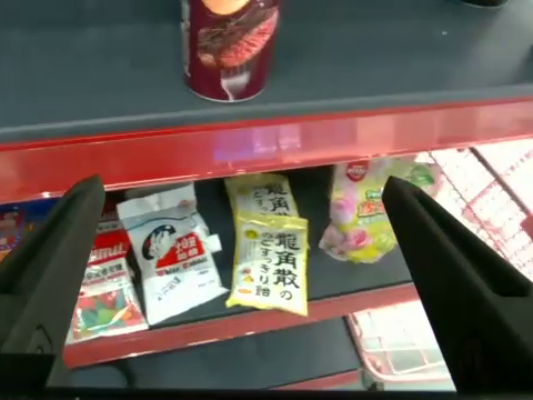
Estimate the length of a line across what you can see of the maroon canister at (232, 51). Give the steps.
Actual size ~ 6.0 cm
Endpoints: (184, 51), (270, 51)
Size in pixels = 270 - 184 = 86 px
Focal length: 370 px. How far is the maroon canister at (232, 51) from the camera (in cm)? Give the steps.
Depth = focal length * actual size / size in pixels = 370 * 6.0 / 86 = 25.8 cm
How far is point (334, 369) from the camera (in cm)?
92.6
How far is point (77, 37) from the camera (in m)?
0.331
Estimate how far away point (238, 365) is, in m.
0.916
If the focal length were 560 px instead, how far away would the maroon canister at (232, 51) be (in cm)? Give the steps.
Depth = focal length * actual size / size in pixels = 560 * 6.0 / 86 = 39.1 cm
